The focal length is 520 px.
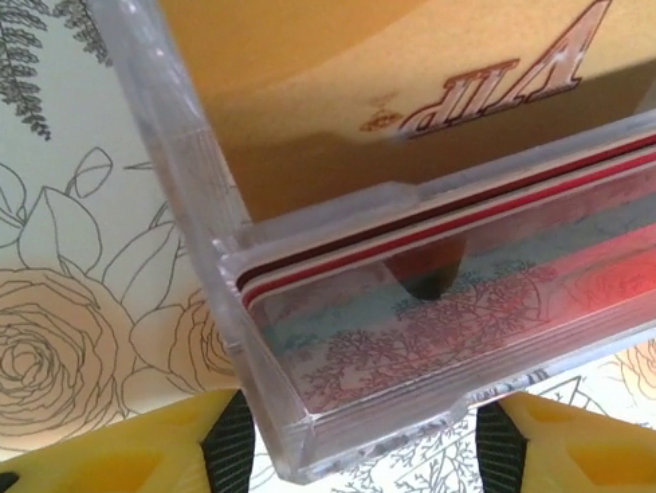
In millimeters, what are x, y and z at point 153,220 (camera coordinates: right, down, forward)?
(-35, -5, 106)

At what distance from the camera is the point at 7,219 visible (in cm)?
10.4

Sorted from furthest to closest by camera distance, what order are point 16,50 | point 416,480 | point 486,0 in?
point 416,480, point 16,50, point 486,0

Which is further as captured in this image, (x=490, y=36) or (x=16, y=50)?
(x=16, y=50)

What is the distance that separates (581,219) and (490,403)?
0.03 m

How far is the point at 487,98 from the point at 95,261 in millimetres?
81

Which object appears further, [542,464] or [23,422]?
[23,422]

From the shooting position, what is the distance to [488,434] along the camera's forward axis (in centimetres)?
8.6

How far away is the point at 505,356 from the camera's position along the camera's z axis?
116 millimetres

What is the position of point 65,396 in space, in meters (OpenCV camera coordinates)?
(-0.053, 0.031, 0.110)

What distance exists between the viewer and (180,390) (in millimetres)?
112

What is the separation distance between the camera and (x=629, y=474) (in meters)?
0.07

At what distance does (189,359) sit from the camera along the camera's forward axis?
0.11m

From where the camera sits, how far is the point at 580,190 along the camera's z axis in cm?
7.5

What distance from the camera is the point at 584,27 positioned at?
0.217ft

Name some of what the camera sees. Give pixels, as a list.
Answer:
- clear box [323, 355]

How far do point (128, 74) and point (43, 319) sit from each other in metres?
0.05
